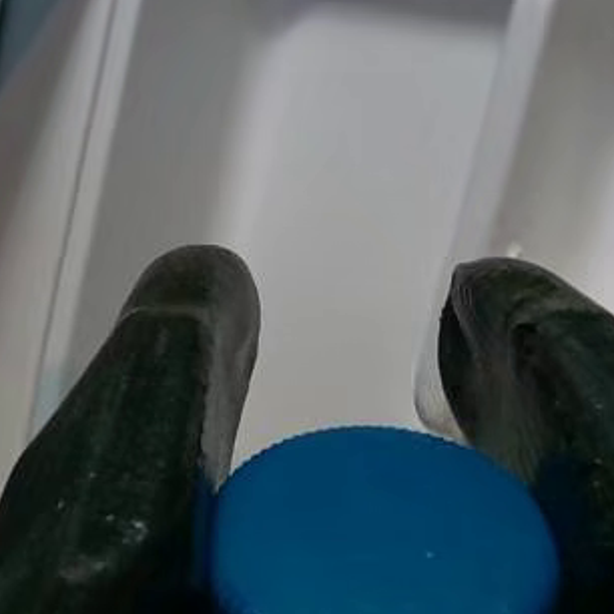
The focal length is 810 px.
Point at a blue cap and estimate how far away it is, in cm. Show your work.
Location: (388, 564)
Edge pixels: (211, 566), (556, 566)
Size in the image = 556 - 211 = 345 px
True size ~ 2.6 cm
Depth = focal length * true size / size in the image = 810 * 2.6 / 345 = 6.1 cm
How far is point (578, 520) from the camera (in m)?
0.062
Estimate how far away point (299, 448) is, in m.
0.070
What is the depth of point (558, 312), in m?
0.077
